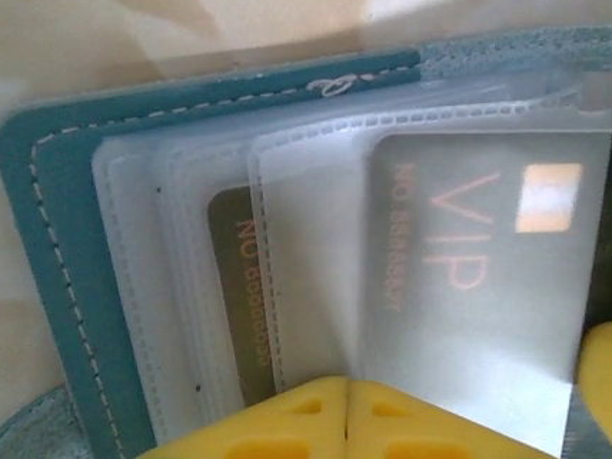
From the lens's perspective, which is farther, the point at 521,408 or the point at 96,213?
the point at 521,408

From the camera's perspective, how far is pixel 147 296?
7.5 cm

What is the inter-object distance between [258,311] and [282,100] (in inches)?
1.15

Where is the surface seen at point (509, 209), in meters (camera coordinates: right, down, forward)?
(0.031, -0.003, 0.084)

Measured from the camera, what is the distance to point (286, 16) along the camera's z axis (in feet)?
0.25

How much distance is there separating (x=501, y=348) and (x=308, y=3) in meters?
0.06

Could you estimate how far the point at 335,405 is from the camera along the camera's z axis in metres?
0.08

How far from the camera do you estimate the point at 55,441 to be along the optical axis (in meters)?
0.09

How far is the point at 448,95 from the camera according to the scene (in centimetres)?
8.2

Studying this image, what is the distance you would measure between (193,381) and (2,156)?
0.04m

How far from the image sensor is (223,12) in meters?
0.07

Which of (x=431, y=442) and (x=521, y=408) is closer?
(x=431, y=442)

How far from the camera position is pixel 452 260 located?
87mm

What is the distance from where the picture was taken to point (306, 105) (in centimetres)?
7.6

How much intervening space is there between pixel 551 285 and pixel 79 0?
0.08 m

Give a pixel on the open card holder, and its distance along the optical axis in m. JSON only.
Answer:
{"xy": [45, 242], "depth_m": 0.070}

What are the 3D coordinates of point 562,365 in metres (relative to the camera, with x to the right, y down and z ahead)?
(0.045, 0.024, 0.096)
